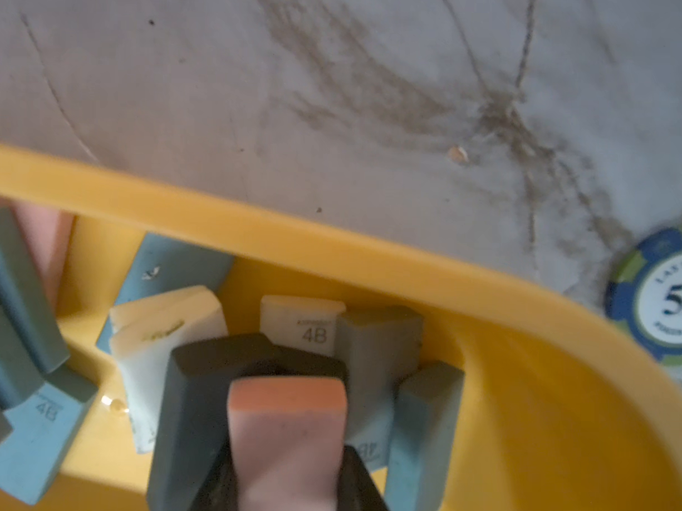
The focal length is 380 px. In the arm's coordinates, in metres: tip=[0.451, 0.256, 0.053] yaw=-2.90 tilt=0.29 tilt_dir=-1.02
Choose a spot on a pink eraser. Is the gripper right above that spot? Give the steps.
Pink eraser: pixel (286, 460)
Spot straight below the gripper: (291, 468)
Error right in the picture ≈ -0.001 m
Error up in the picture ≈ 0.010 m
Picture right, in the arm's axes = (cos(yaw), sin(yaw)) = (cos(-2.90), sin(-2.90)) = (-0.971, -0.239)
Picture up, in the arm's axes = (-sin(yaw), cos(yaw)) = (0.239, -0.971)
Move = error right * picture right + error up * picture up = -0.001 * (-0.971, -0.239) + 0.010 * (0.239, -0.971) = (0.003, -0.009) m
New position = tip + move = (0.451, 0.256) + (0.003, -0.009) = (0.454, 0.247) m
Length of the move = sqrt(0.003^2 + (-0.009)^2) = 0.009 m
Lined up (within 0.02 m)? 0.009 < 0.02, so yes
